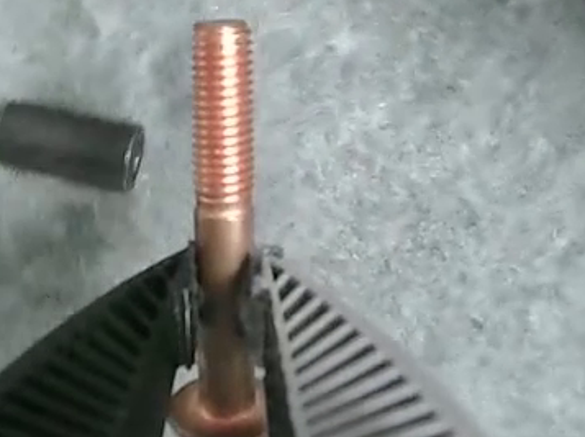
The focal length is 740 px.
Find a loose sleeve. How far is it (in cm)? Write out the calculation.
Location: (64, 146)
Opposite edges: (54, 177), (71, 109)
Size in pixels = sqrt((71 - 54)^2 + (177 - 109)^2) = 70 px
Real size: about 1.8 cm
Distance = focal length * real size / size in pixels = 740 * 1.8 / 70 = 19.0 cm
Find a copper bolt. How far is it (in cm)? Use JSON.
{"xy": [223, 115], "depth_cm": 11.7}
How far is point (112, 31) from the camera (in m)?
0.18
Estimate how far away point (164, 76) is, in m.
0.18
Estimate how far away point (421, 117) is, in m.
0.18
